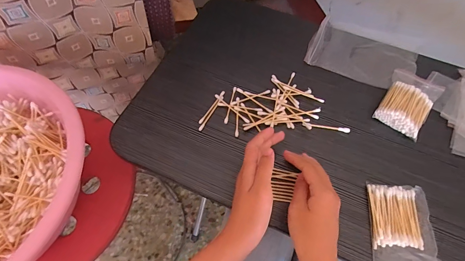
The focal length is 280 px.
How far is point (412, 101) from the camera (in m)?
0.42
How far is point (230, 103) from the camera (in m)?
0.44
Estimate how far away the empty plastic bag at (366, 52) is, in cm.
48.5
